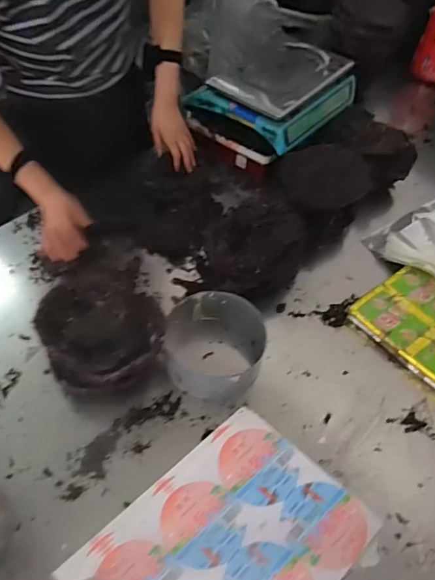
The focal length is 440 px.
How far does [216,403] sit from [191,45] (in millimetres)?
1819

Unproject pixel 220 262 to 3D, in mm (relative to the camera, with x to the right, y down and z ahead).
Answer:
(2, -39, 967)

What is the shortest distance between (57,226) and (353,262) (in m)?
0.679

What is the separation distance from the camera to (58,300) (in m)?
0.769

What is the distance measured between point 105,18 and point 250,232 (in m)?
0.483

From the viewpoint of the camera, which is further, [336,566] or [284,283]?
[284,283]

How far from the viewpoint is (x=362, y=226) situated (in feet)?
4.601

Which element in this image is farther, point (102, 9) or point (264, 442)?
point (102, 9)

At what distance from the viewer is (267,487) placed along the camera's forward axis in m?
0.698

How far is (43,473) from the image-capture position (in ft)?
2.257

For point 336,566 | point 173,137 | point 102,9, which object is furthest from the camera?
point 173,137

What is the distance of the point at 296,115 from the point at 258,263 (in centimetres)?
47.2

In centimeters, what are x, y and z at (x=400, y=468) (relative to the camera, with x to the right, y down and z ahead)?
(32.3, 32.5, 76.8)

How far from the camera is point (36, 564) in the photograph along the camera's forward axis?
58.2cm

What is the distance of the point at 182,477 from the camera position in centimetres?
70.4

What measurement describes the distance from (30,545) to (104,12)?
3.176 feet

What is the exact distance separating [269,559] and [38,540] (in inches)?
14.38

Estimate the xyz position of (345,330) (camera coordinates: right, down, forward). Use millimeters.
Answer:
(270, 102, 981)

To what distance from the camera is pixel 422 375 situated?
89.3 cm

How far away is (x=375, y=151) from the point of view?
3.837 ft

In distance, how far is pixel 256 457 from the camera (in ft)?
2.404

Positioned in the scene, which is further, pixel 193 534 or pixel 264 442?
pixel 264 442

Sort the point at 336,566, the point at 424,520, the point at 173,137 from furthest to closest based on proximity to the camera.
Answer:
the point at 173,137, the point at 424,520, the point at 336,566
